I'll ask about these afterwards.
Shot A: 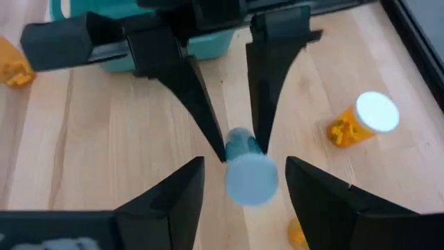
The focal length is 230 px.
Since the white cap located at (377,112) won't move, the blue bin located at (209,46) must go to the right in the image to meet it.
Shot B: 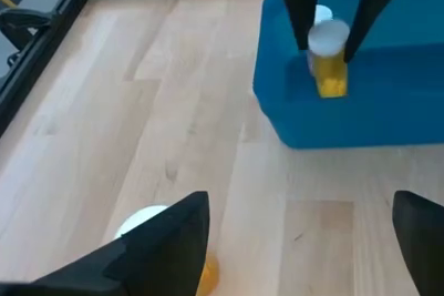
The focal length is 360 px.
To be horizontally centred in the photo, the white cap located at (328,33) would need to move left.
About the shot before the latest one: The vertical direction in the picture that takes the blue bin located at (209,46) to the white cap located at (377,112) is down.
